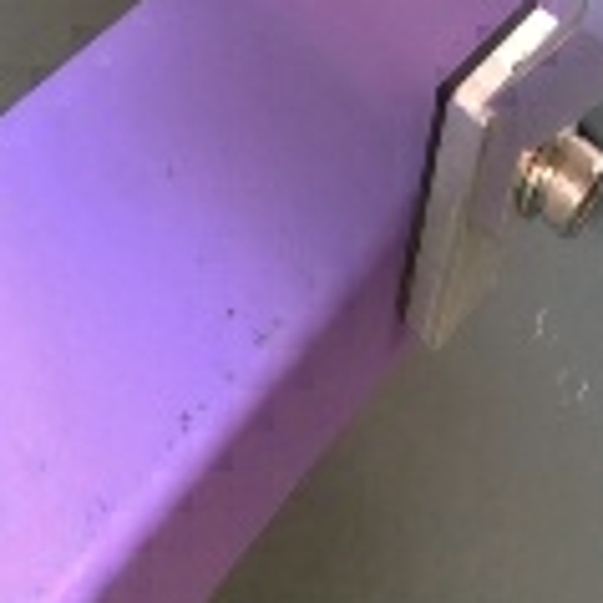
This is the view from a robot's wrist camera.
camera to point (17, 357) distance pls about 12 cm
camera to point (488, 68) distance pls about 12 cm
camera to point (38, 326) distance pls about 12 cm
